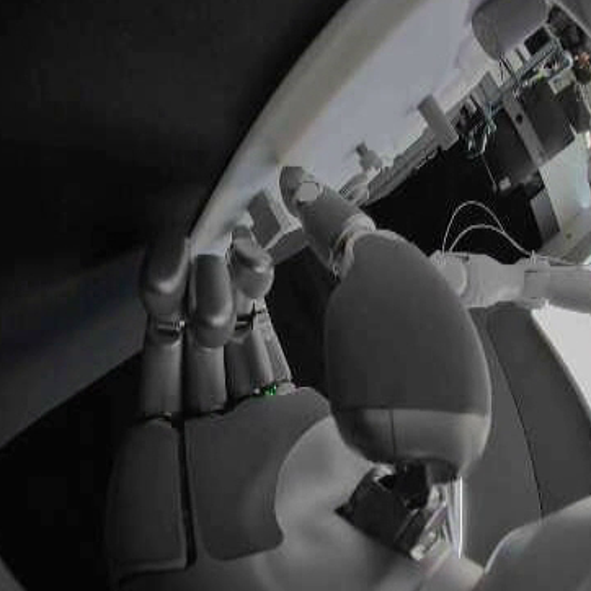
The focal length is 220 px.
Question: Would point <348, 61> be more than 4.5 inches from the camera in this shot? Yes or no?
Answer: No

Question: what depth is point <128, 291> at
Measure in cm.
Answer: It's about 12 centimeters away.

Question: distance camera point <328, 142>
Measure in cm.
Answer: That's 10 centimeters.

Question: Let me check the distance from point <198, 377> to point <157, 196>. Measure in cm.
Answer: Just about 6 centimeters.

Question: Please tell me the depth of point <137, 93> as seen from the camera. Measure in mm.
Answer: About 41 millimeters.

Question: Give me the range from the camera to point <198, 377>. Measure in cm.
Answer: 9 centimeters or so.

